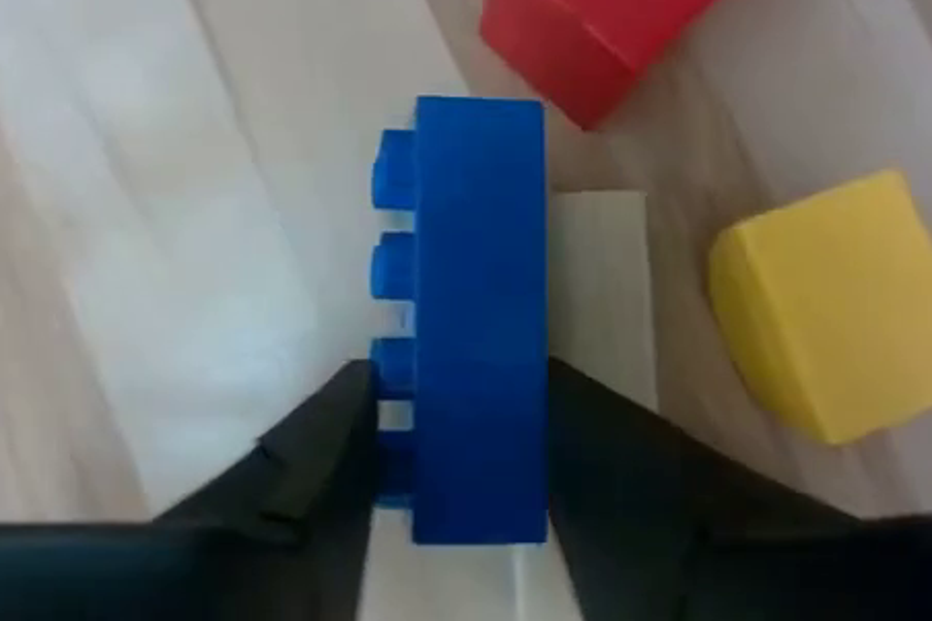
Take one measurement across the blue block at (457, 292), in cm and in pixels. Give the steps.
True span ≈ 6.0 cm
Endpoints: (457, 97), (457, 545)
Apparent span = 545 - 97 = 448 px
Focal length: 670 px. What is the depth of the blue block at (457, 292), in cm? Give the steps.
Depth = focal length * true span / apparent span = 670 * 6.0 / 448 = 9.0 cm
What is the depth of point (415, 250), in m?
0.091
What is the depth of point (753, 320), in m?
0.114
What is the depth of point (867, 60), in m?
0.133
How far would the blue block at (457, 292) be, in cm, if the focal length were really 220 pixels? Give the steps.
Depth = focal length * true span / apparent span = 220 * 6.0 / 448 = 2.9 cm
